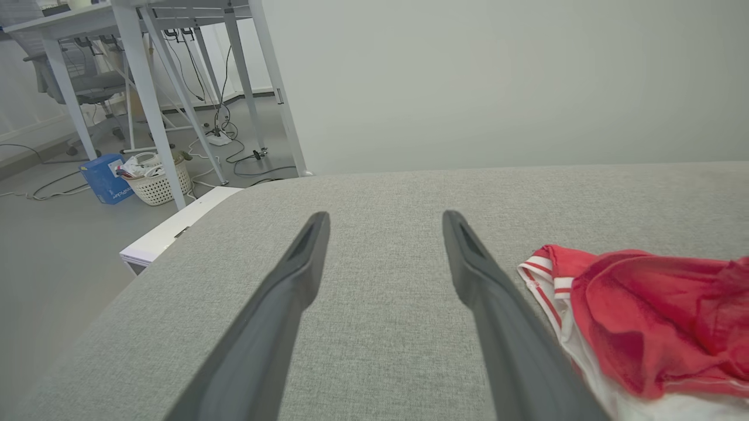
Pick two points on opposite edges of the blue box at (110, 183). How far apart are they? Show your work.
Real size ≈ 22.0 cm
Edges: (98, 158), (119, 201)
Size in pixels = √((119 - 98)² + (201 - 158)²) = 48 px
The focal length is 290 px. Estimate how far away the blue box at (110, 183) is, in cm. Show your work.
Distance = focal length · real size / size in pixels = 290 · 22.0 / 48 = 132.9 cm
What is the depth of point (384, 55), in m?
0.572
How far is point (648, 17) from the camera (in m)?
0.455
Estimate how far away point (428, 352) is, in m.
0.199
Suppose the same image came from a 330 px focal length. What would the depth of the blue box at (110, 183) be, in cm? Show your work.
Distance = focal length · real size / size in pixels = 330 · 22.0 / 48 = 151.2 cm
